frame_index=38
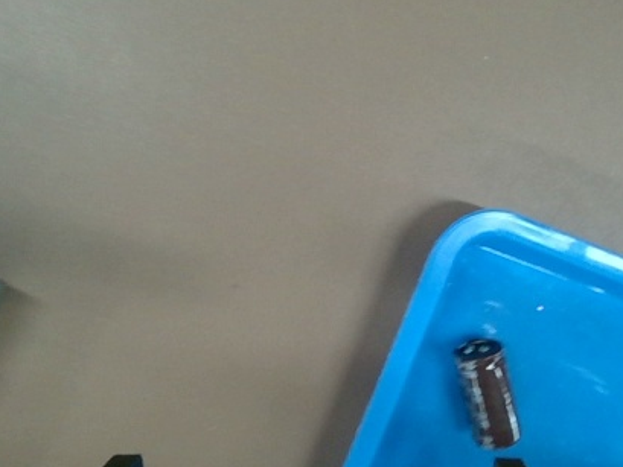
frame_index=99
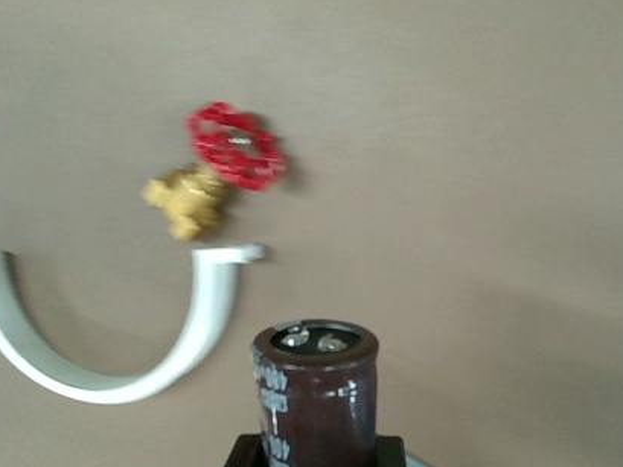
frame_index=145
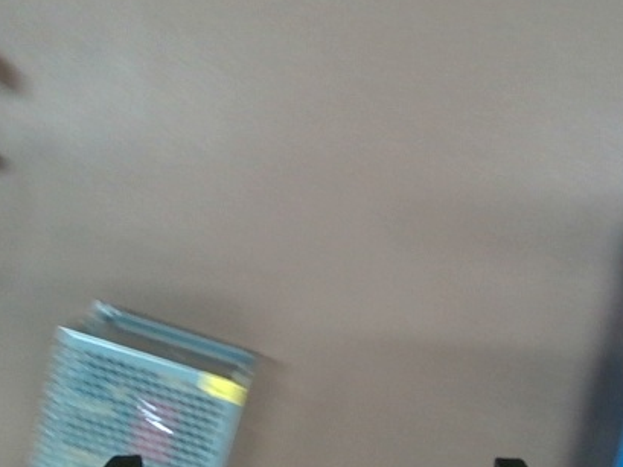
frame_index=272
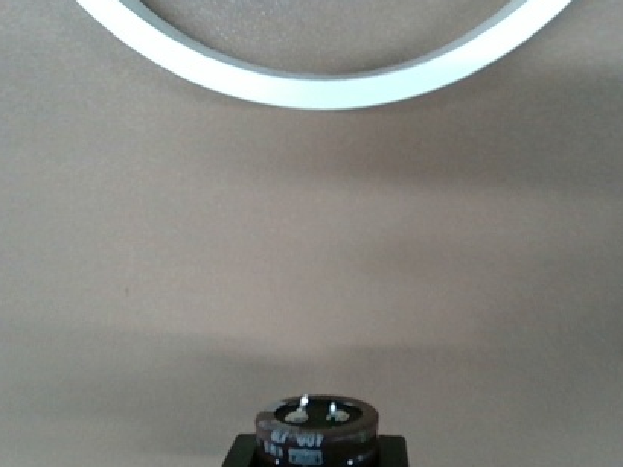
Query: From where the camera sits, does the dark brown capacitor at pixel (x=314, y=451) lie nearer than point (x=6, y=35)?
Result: yes
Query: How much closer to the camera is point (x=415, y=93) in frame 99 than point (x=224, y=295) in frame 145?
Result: 4.8 cm
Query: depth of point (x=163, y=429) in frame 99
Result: ~36.7 cm
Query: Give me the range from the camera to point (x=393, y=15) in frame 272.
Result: ~16.3 cm
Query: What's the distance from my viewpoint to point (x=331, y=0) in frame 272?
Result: ~16.4 cm
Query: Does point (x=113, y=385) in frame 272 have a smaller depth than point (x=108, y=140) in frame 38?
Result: yes
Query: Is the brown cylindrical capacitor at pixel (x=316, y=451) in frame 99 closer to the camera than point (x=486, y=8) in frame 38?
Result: yes
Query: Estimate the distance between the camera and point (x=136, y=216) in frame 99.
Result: ~35.4 cm
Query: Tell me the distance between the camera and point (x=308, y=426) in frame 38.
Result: ~36.3 cm
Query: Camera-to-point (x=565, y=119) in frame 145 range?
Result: ~31.9 cm
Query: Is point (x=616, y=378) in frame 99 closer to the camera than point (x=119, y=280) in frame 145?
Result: yes
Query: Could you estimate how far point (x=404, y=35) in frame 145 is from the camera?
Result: ~32.1 cm
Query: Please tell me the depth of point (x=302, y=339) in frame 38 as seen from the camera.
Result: ~35.5 cm
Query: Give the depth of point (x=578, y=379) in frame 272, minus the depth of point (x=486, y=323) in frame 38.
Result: -16.5 cm
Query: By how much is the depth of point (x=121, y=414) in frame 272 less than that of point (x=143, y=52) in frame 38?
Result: 11.9 cm
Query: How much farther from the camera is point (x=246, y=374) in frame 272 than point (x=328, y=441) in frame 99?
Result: 7.3 cm
